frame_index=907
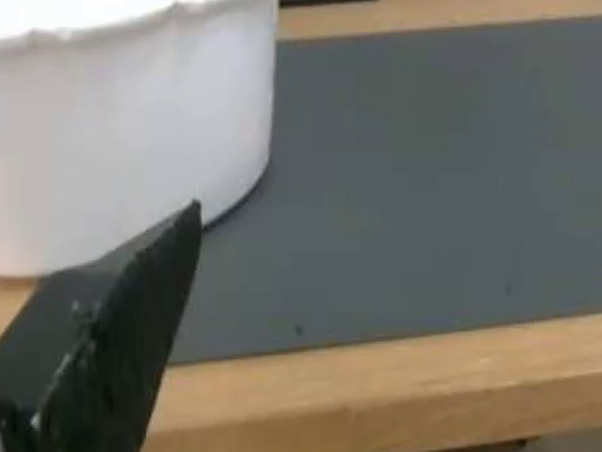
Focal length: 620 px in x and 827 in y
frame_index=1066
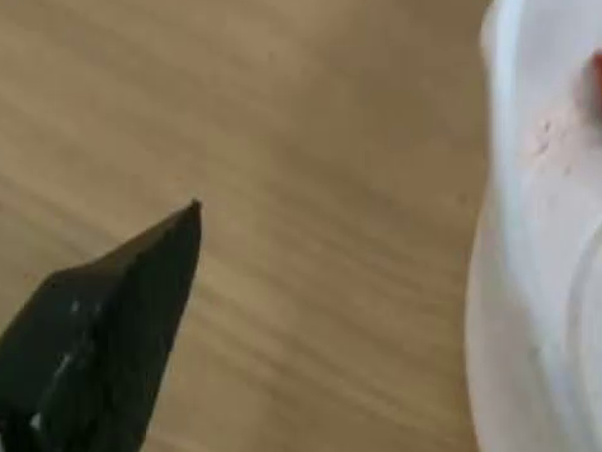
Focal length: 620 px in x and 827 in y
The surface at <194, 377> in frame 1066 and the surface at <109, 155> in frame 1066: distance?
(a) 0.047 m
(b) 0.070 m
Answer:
b
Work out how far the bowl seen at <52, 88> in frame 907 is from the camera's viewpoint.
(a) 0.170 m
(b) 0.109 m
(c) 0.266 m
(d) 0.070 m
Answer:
c
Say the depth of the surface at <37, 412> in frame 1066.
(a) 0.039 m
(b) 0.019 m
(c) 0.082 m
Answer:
c
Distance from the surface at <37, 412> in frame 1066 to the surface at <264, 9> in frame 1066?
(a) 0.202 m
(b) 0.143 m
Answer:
a
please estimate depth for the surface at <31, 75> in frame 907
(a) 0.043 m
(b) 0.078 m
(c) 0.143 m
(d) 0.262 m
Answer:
d
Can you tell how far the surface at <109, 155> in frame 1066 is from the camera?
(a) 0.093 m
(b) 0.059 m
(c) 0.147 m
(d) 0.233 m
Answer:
d
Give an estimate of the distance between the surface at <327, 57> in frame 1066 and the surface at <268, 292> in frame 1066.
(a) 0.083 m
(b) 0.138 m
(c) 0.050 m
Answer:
a
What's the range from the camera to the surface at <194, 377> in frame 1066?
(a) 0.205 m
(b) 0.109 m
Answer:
a
